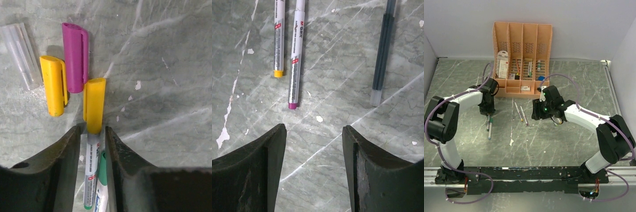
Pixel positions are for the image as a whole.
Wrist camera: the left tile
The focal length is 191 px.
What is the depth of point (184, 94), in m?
0.133
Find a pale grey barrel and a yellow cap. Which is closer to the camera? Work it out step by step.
Pale grey barrel: at (91, 168), depth ~ 16.0 cm
Yellow cap: at (94, 104), depth ~ 12.9 cm
Compare the depths: 12.9 < 16.0
Closer: yellow cap
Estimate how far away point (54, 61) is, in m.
0.115
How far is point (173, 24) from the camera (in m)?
0.110
